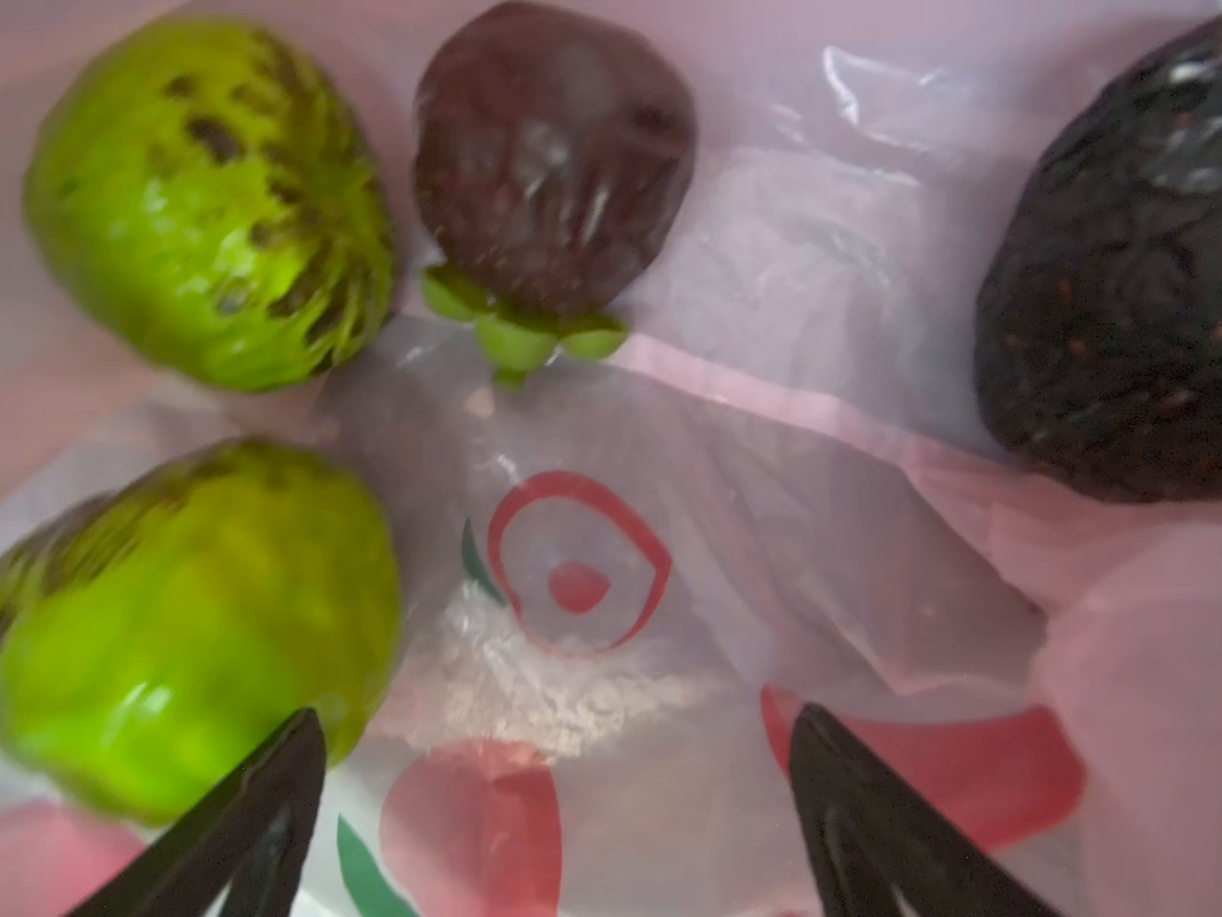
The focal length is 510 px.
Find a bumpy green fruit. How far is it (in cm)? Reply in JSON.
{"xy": [205, 212], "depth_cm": 9.7}
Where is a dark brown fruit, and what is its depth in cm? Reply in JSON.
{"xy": [1136, 291], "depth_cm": 7.9}
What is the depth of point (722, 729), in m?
0.135
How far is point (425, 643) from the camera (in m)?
0.150
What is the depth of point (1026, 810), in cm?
12.2
